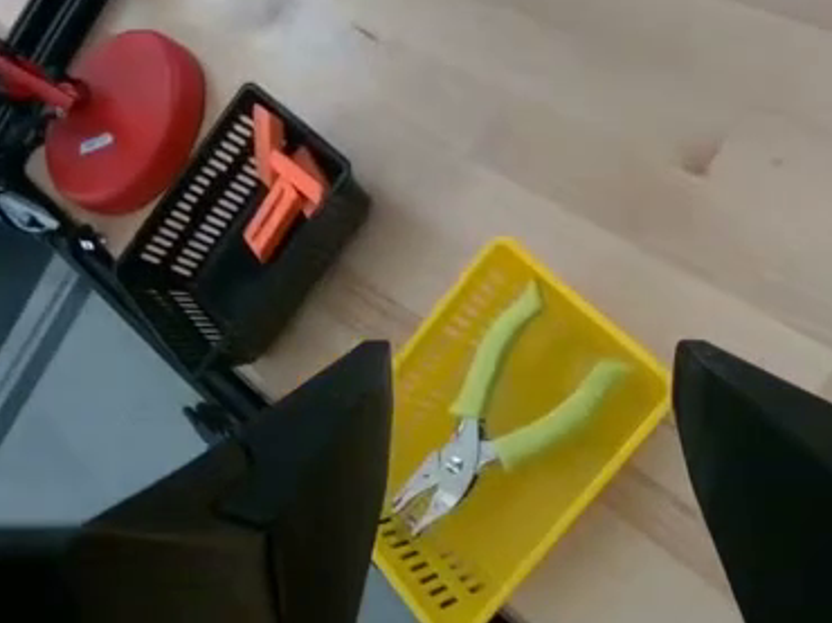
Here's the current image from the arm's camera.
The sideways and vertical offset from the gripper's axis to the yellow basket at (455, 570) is 2.0 centimetres left and 21.4 centimetres down.
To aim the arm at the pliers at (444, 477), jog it 2.5 centimetres left and 16.6 centimetres down.
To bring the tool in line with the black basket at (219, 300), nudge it left.
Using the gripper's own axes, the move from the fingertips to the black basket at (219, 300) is 18.1 centimetres left, 14.6 centimetres down and 34.8 centimetres forward.
